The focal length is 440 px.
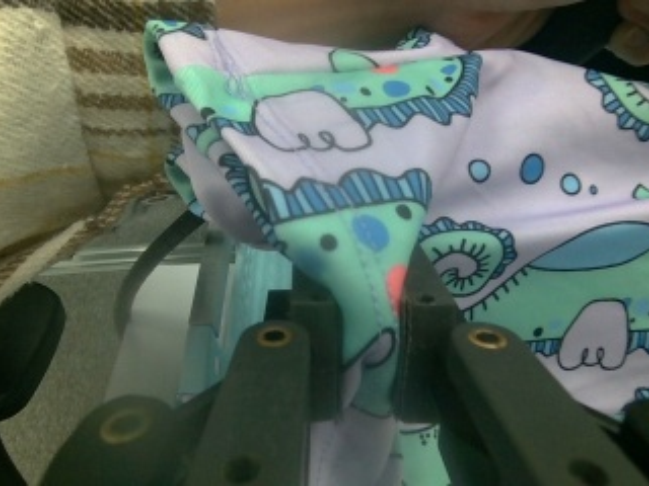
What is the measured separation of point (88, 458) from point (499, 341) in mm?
62

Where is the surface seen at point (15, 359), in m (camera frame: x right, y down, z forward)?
(-0.170, 0.064, 0.237)

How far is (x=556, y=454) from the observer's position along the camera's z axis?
1.96 inches

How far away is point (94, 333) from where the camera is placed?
108.2cm

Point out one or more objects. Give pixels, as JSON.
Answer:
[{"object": "fabric", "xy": [534, 203]}]

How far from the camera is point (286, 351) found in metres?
0.068

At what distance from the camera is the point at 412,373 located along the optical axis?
0.080 meters

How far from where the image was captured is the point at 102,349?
1048 millimetres

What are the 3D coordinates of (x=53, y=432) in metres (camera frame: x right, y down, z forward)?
(-0.577, 0.404, 0.918)

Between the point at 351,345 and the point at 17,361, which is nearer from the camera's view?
the point at 351,345

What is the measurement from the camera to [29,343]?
0.244 metres

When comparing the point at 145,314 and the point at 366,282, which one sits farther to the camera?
the point at 145,314

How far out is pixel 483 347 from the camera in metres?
0.071

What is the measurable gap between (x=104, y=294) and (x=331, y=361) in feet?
4.117

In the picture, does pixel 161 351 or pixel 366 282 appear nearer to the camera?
pixel 366 282

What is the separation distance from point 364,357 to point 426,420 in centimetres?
1.7

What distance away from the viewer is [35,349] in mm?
244
